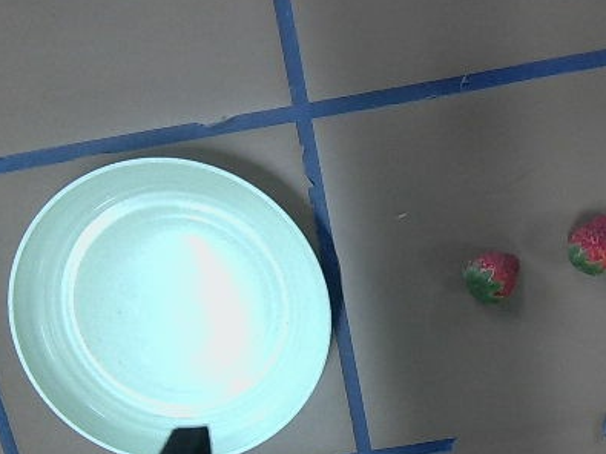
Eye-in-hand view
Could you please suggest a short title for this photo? Empty plate beside two strawberries
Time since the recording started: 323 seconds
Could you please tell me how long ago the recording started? 323 seconds ago
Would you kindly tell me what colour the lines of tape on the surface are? The lines of tape are blue.
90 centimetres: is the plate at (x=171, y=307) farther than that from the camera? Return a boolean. False
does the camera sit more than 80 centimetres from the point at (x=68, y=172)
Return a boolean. False
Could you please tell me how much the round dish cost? Sorry, the photo can't show its price.
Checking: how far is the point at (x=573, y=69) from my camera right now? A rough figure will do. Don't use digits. Forty-two centimetres.
